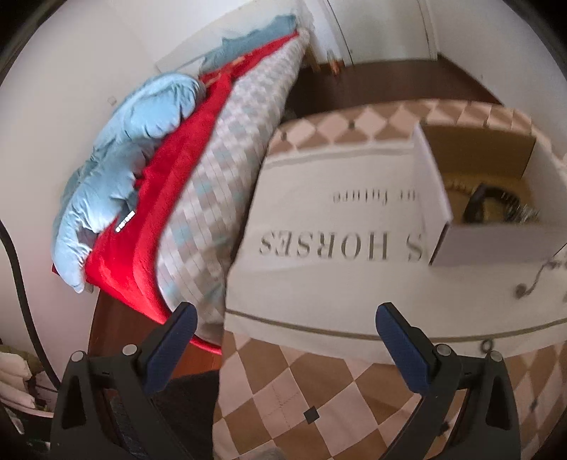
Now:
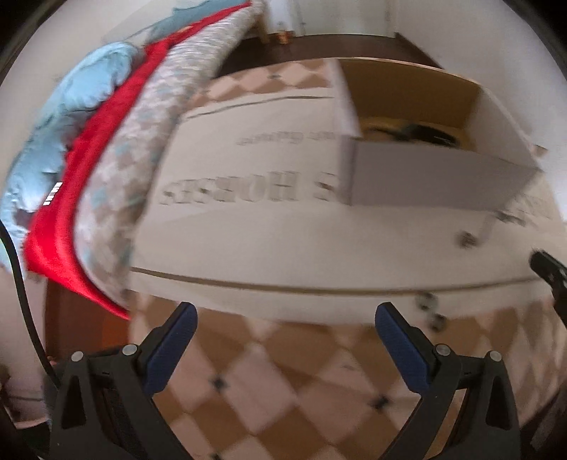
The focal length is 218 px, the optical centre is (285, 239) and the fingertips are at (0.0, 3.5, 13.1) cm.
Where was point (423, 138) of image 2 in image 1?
[492, 197]
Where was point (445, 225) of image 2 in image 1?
[506, 278]
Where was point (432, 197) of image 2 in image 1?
[499, 257]
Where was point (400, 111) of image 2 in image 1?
[471, 167]
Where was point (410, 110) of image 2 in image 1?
[479, 166]
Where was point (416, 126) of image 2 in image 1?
[486, 188]
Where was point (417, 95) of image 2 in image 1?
[486, 153]
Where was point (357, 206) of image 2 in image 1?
[441, 267]
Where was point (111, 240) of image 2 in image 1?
[197, 277]
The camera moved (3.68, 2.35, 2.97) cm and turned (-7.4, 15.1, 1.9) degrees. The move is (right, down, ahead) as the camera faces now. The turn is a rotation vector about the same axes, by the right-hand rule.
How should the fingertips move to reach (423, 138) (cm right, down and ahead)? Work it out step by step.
In image 1: (492, 197)
Lens distortion: too large to triangulate
Depth ≈ 16.4 cm
Right of the camera ≈ 13.5 cm
Down from the camera ≈ -10.0 cm
From the fingertips = (right, down, depth) − fingertips = (13.5, -10.0, 16.4) − (0.0, 3.5, 13.1) = (13.5, -13.5, 3.3) cm
Between the fingers? no
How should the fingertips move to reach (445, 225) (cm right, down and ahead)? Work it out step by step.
In image 1: (506, 278)
Lens distortion: too large to triangulate
Depth ≈ 14.5 cm
Right of the camera ≈ 13.3 cm
Down from the camera ≈ -1.2 cm
From the fingertips = (right, down, depth) − fingertips = (13.3, -1.2, 14.5) − (0.0, 3.5, 13.1) = (13.3, -4.7, 1.4) cm
Between the fingers? no
